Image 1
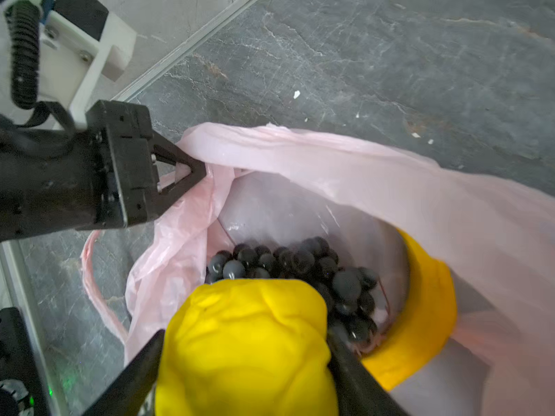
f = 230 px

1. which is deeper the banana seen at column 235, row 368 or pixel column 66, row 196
Pixel column 66, row 196.
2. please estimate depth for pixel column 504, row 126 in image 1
252 millimetres.
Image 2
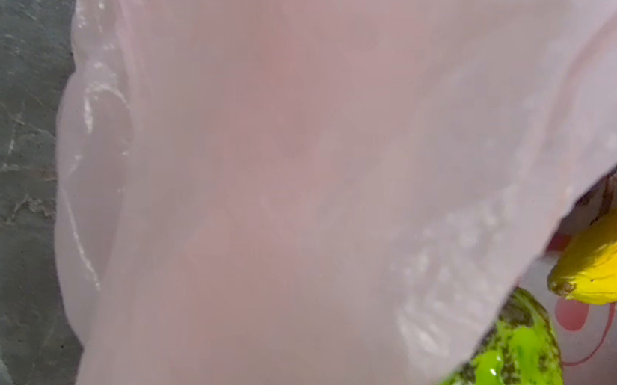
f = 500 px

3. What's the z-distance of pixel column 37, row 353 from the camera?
135 millimetres.
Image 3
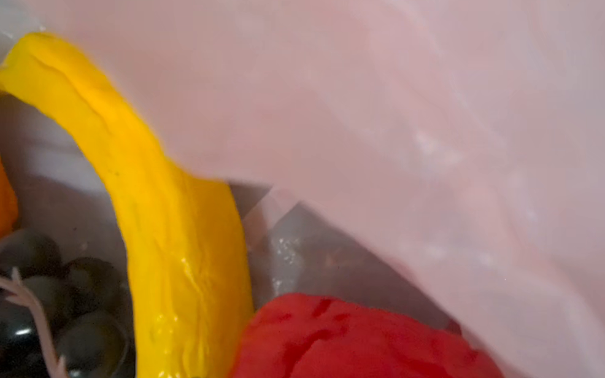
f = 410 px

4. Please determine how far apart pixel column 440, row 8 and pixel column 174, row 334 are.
119 millimetres.
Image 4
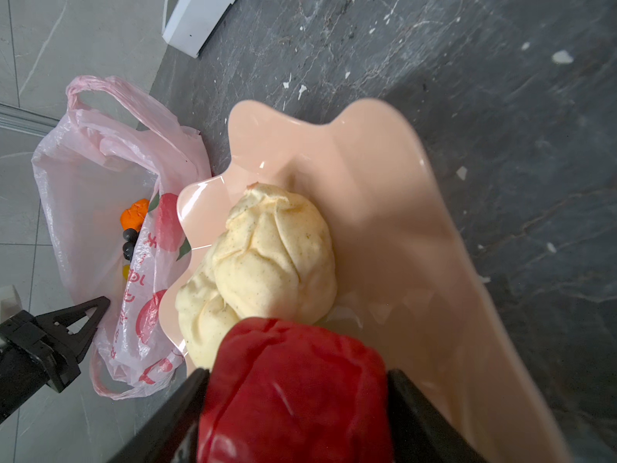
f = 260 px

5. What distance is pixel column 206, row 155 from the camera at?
321 millimetres.
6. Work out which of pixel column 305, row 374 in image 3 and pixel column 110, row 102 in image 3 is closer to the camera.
Pixel column 305, row 374 in image 3.
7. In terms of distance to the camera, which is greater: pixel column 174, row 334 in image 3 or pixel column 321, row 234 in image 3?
Pixel column 321, row 234 in image 3.
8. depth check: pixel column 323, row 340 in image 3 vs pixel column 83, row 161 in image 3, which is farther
Pixel column 83, row 161 in image 3.
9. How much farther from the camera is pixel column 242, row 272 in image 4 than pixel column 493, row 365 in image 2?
28 millimetres.
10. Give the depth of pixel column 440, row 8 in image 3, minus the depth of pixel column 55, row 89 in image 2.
-23 millimetres.
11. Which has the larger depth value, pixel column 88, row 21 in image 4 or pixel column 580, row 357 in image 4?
Pixel column 88, row 21 in image 4.
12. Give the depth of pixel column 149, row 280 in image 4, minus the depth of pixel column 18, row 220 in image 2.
104 millimetres.
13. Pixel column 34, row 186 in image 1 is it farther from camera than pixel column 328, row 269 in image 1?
No.
